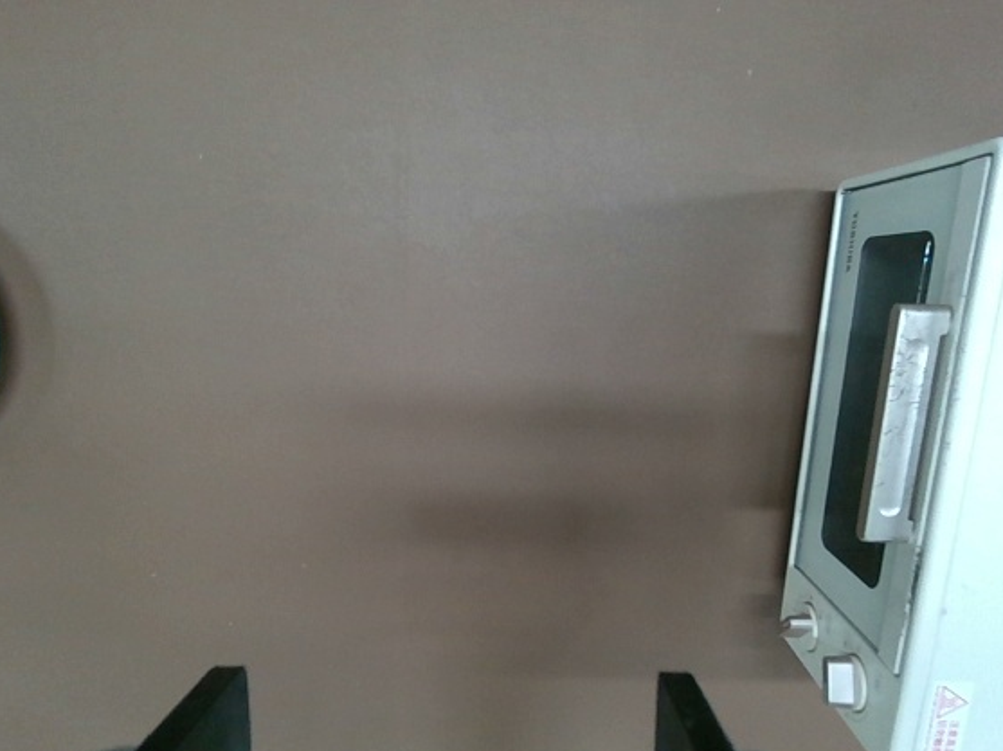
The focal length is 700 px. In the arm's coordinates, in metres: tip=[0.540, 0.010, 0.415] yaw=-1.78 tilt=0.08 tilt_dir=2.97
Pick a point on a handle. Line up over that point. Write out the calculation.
Handle: at (919, 328)
Where the gripper would land: (497, 390)
Offset right in the image ≈ 0.230 m
Offset up in the image ≈ 0.056 m
Image right, in the arm's axes = (cos(yaw), sin(yaw)) = (cos(-1.78), sin(-1.78)) = (-0.208, -0.978)
Image up, in the arm's axes = (-sin(yaw), cos(yaw)) = (0.978, -0.208)
Move = offset right × image right + offset up × image up = 0.230 × (-0.208, -0.978) + 0.056 × (0.978, -0.208) = (0.007, -0.237) m
Target = tip + move = (0.540, 0.010) + (0.007, -0.237) = (0.547, -0.227) m
Distance to move = √(0.007² + (-0.237)²) = 0.237 m
Lined up before the move (within 0.02 m)? 0.237 ≥ 0.02, so no
